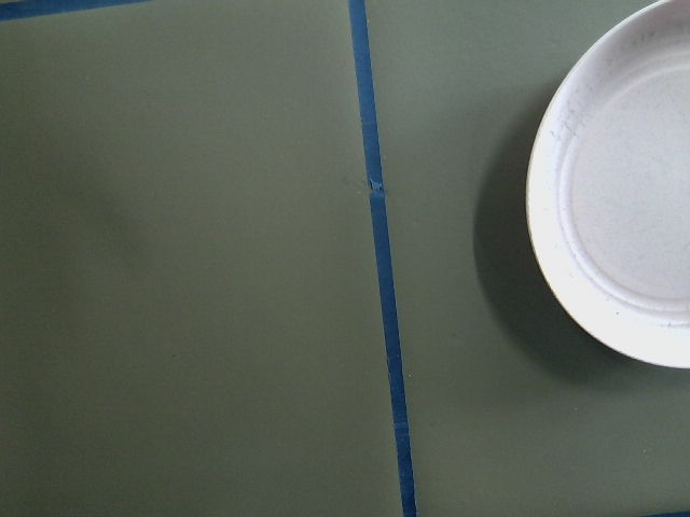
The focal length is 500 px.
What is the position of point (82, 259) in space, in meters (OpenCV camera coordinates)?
(-0.178, -0.001, 0.339)

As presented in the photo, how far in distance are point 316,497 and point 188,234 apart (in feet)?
0.684

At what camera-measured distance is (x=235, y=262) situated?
339 mm

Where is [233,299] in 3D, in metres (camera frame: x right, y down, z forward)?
(-0.076, 0.027, 0.343)

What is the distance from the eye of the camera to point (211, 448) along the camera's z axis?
0.358 m

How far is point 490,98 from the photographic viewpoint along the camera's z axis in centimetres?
32.2

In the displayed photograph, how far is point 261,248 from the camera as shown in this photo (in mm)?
337

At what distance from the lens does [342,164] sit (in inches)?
12.95

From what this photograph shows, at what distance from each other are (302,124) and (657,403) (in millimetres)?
314

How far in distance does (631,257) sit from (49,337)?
15.61 inches

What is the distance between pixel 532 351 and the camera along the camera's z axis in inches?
13.66

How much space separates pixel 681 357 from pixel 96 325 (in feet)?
1.274

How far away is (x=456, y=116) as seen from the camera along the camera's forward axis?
1.063ft

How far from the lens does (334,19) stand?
315 mm

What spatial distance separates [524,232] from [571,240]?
3.0 centimetres

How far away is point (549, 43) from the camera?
317 mm

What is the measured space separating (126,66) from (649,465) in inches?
17.83

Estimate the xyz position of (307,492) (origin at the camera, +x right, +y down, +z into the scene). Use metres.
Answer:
(-0.027, 0.168, 0.361)
